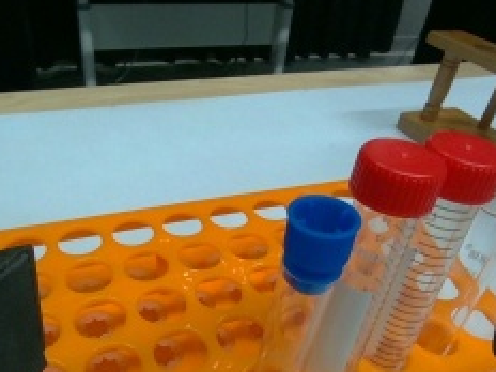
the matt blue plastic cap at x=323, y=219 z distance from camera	10.5cm
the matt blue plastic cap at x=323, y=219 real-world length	2.3cm
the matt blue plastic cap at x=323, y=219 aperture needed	1.4cm
